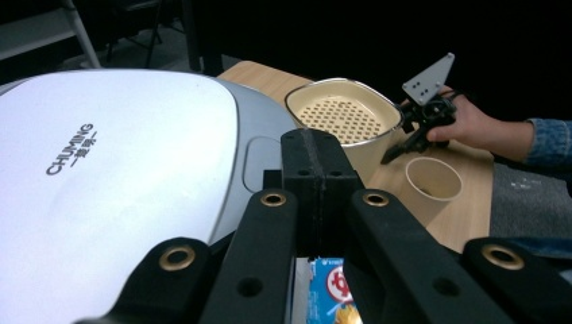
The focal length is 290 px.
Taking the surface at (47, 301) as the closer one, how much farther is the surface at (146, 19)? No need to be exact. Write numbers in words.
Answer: Two hundred twenty-three centimetres
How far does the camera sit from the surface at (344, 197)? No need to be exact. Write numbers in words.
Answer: Nine centimetres
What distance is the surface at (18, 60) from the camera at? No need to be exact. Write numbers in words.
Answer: One hundred seventy-eight centimetres
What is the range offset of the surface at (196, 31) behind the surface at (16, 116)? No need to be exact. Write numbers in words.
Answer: One hundred eleven centimetres
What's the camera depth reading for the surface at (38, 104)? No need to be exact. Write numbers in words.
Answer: Seventeen centimetres
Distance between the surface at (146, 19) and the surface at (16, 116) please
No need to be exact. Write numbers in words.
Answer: Two hundred sixty-three centimetres
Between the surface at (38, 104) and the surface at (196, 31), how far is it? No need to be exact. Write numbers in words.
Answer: One hundred twenty-four centimetres
